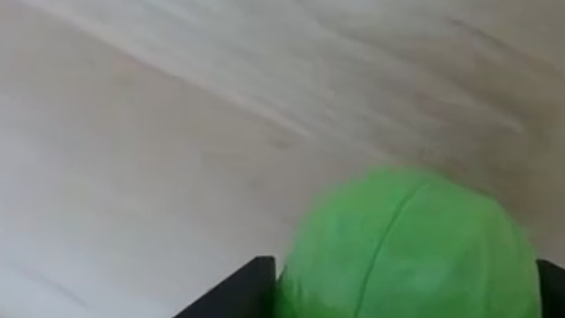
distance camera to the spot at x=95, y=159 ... 6.4 inches
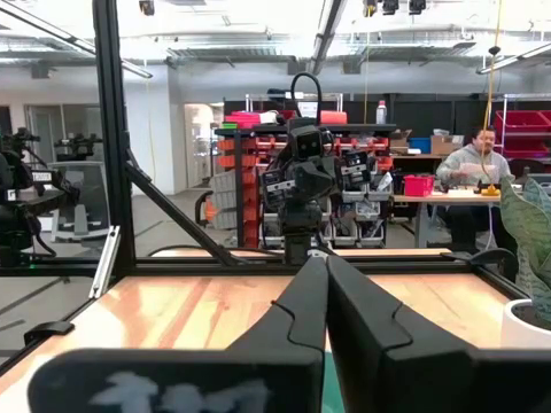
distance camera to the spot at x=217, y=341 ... 19.9 inches
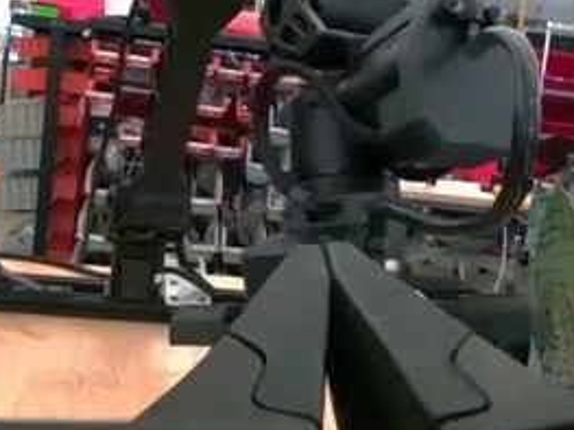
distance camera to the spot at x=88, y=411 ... 21.4 inches
